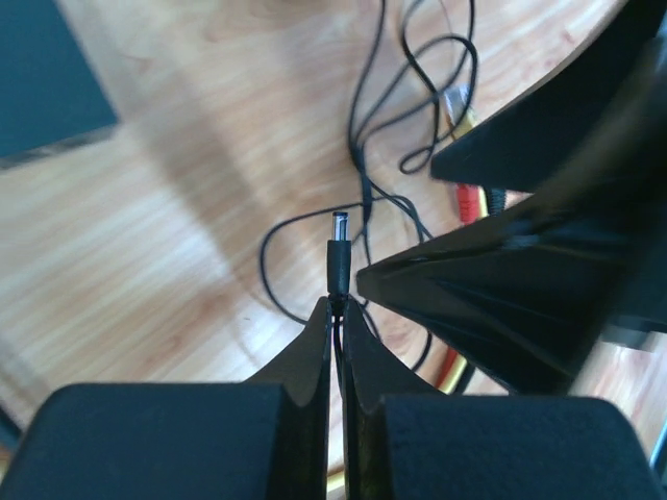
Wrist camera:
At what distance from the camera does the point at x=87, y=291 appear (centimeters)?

14.1 cm

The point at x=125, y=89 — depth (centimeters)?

14.5 cm

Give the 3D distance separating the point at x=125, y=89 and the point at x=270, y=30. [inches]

2.6 in

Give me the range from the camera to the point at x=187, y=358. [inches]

6.3 in

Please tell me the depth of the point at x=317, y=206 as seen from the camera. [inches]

7.6 in

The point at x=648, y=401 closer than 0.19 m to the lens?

nope

